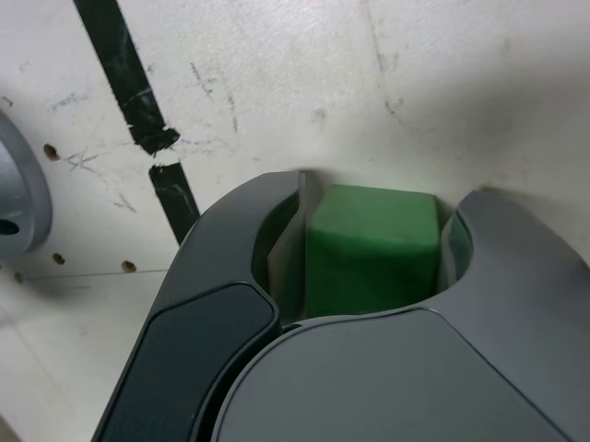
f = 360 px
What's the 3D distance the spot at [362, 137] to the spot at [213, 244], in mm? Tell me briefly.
Estimated: 72 millimetres.
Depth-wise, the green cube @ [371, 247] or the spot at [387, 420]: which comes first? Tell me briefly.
It looks like the spot at [387, 420] is nearer.
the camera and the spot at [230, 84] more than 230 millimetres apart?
no
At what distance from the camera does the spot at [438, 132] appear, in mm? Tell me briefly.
That's 123 millimetres.
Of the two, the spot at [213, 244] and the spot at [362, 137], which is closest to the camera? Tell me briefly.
The spot at [213, 244] is closer to the camera.
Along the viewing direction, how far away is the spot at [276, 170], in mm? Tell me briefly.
Close to 146 millimetres.
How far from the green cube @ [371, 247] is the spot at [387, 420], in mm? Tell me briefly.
It's about 61 millimetres.
